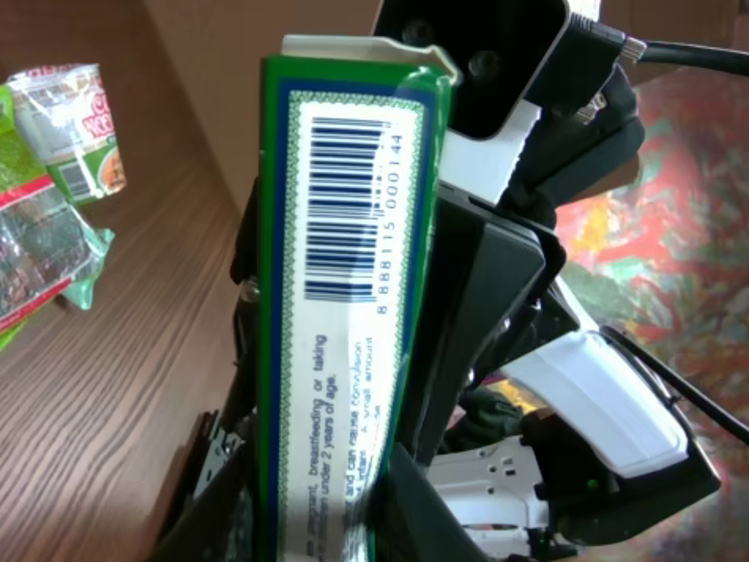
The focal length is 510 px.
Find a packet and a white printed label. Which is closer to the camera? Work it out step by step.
Packet: at (60, 100), depth ≈ 40.3 cm
White printed label: at (358, 147), depth ≈ 6.4 cm
Compare the depths: 6.4 < 40.3
Answer: white printed label
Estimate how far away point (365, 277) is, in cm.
6.9
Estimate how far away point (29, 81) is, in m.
0.39
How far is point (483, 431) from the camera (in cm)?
46.0
